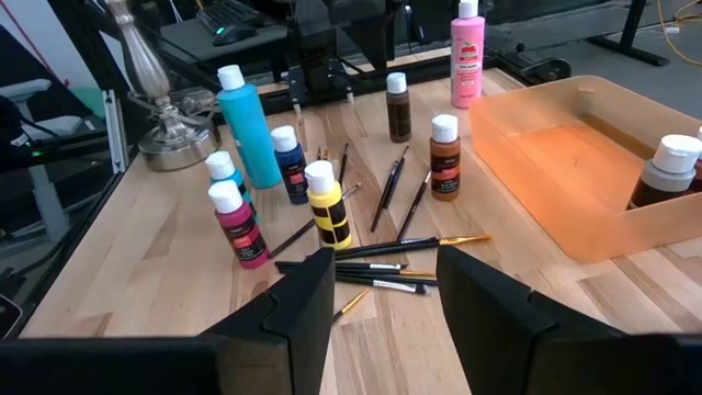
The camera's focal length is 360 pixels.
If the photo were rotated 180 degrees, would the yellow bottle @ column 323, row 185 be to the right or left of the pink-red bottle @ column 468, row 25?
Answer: Right.
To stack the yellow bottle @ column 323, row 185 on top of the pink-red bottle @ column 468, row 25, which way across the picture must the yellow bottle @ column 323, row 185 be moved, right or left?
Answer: Right.
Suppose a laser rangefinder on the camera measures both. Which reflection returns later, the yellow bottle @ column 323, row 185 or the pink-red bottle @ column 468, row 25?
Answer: The pink-red bottle.
